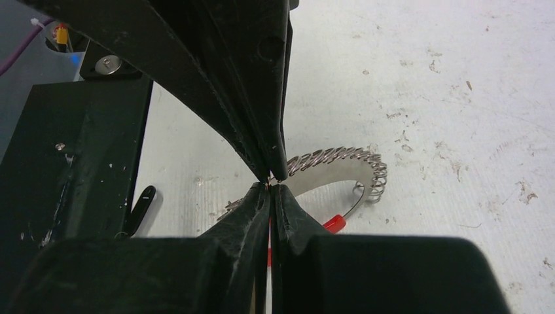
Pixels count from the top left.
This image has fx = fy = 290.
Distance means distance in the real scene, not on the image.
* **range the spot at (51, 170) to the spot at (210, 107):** 260 millimeters
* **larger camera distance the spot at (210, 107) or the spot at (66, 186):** The spot at (66, 186)
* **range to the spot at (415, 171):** 261 millimeters
